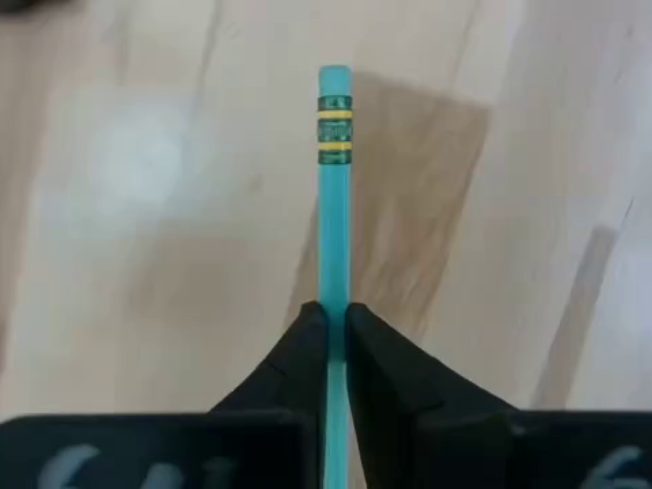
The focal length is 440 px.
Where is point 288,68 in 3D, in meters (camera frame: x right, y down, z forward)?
(-0.011, -0.051, 0.128)

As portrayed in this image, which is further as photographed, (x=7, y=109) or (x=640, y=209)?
(x=640, y=209)

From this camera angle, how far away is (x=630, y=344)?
150 millimetres

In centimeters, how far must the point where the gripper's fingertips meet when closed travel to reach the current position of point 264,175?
5.0

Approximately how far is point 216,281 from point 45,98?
0.242 ft

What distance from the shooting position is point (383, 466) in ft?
0.24

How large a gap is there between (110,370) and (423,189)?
11.4cm

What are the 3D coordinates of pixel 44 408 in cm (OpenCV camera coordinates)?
(-9.2, 5.4, 13.6)

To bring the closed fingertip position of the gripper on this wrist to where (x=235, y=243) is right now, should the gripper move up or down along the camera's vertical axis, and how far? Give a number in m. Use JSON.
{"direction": "up", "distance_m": 0.020}

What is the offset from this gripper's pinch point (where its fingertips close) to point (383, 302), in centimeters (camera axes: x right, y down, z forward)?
(1.6, -0.2, 3.1)

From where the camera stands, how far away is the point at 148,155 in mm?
127

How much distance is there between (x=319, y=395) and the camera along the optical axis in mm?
64

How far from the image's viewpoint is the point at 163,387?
13.8 centimetres

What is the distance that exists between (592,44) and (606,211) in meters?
0.05

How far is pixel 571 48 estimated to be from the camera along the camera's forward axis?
134 millimetres

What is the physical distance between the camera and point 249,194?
132 mm

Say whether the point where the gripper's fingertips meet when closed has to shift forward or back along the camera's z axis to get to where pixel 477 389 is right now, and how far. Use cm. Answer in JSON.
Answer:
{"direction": "back", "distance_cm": 4.3}

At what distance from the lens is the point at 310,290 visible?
0.452ft

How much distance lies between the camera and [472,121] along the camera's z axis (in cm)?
13.5

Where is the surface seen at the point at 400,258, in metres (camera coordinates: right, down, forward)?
(0.023, 0.004, 0.139)

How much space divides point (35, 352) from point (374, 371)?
117mm

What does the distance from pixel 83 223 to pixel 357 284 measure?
0.09m
